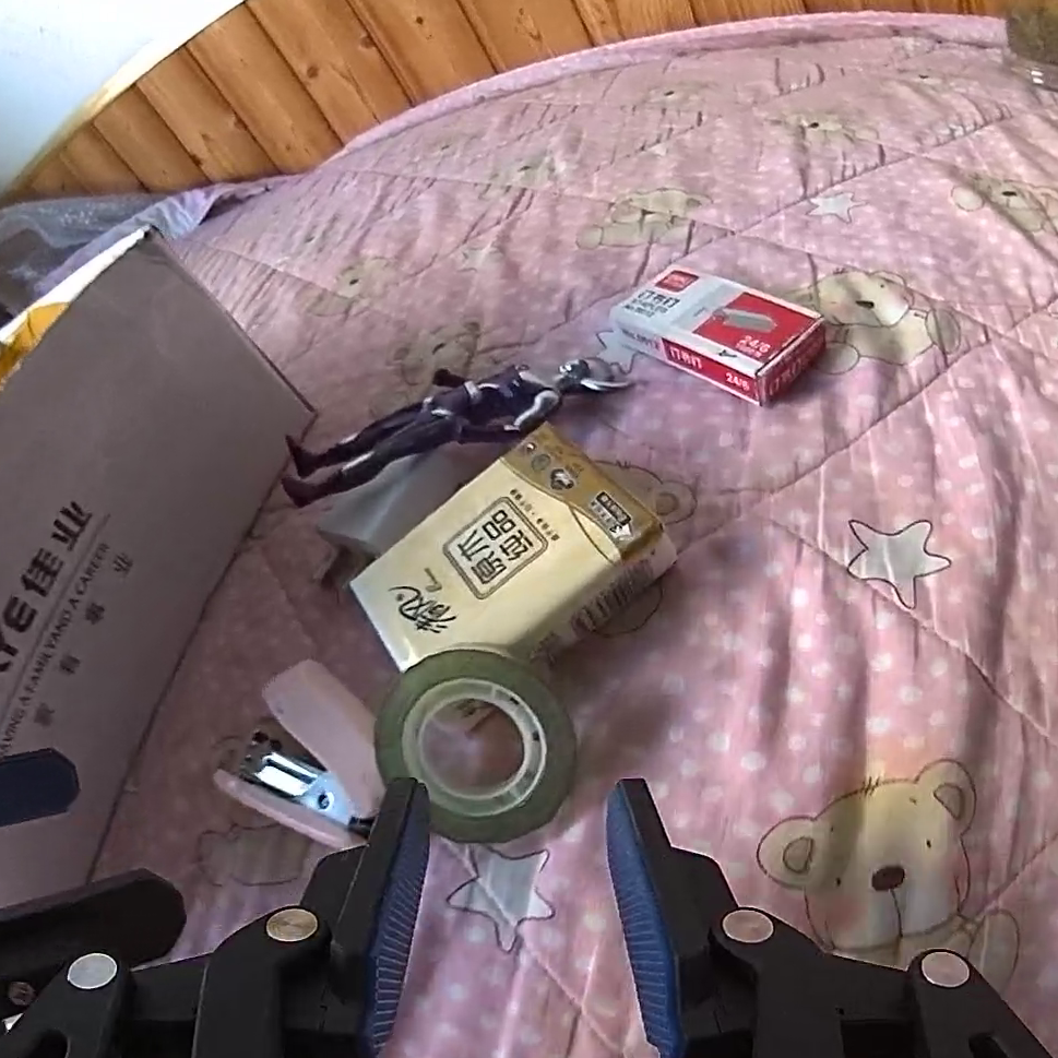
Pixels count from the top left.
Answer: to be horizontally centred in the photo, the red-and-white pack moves left.
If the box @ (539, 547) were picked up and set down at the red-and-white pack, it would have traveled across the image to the right.
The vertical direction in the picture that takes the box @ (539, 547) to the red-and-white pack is up.
